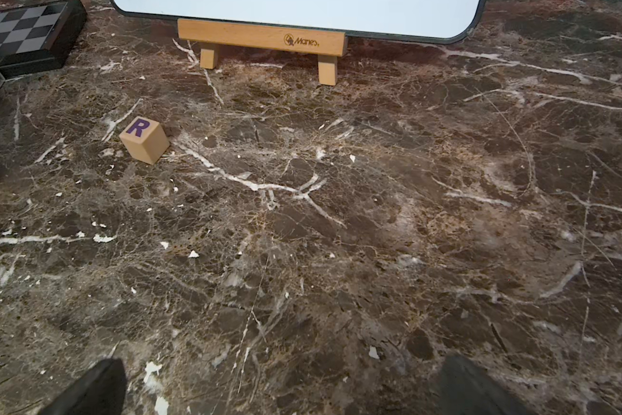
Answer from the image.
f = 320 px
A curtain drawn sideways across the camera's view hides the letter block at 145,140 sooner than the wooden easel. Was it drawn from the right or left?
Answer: Left
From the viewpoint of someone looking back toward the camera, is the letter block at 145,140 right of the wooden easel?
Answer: Yes
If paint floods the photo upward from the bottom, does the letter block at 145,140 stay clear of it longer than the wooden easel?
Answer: No
